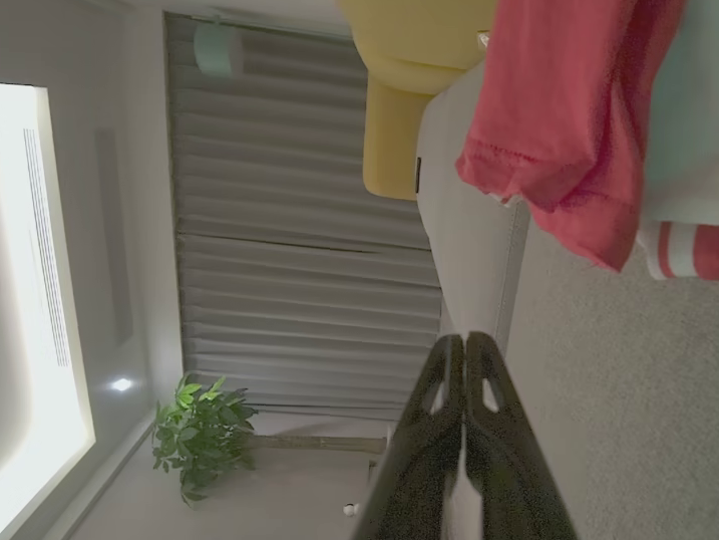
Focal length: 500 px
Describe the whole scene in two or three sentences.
The image is turned on its side and shows an indoor room with long grey curtains, a green leafy plant and a bright ceiling light. Red and pale blue-green fabric lies on a grey surface, with yellow furniture nearby. The dark tips of a gripper reach in from the edge of the picture.

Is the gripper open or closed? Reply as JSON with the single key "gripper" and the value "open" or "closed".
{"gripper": "closed"}

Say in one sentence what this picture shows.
A sideways view of a room shows a dark gripper near some red and pale blue-green fabric on a grey surface, with grey curtains and a leafy plant behind.

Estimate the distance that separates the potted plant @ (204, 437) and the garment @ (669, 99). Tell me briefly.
Somewhere around 12.4 feet.

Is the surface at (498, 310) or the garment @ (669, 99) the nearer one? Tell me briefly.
Should be the garment @ (669, 99).

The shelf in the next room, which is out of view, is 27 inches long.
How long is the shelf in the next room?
The shelf in the next room is 27 inches long.

